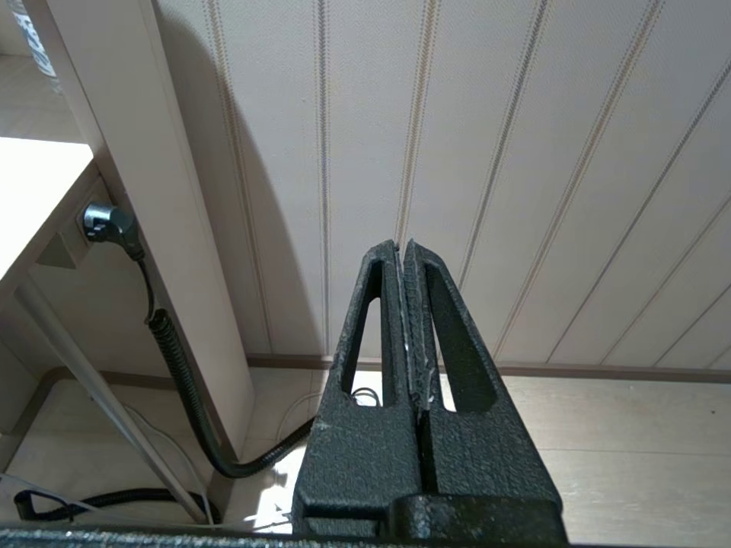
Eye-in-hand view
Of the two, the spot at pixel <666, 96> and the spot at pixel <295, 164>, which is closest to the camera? The spot at pixel <666, 96>
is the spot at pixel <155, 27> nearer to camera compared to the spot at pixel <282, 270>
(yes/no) Yes
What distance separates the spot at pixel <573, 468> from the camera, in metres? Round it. 0.98 metres
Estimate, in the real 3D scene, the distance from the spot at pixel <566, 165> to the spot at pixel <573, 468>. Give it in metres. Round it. 0.65 metres
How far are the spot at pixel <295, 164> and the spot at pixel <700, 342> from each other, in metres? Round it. 0.82 metres
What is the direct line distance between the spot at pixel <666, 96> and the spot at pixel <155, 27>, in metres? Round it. 0.57 metres
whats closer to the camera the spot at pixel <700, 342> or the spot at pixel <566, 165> The spot at pixel <566, 165>
